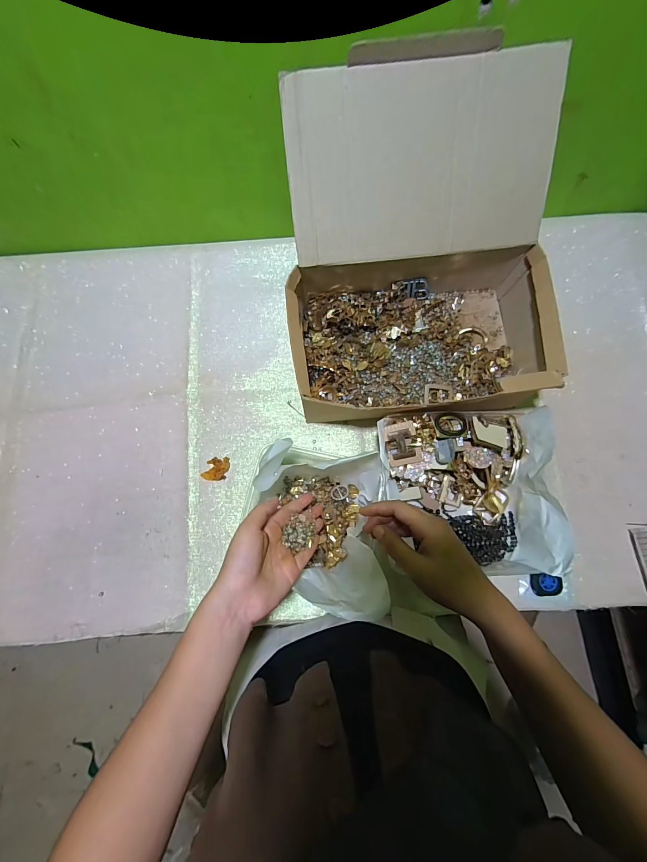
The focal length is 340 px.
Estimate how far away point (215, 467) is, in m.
0.492
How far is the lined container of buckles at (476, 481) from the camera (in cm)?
44.3
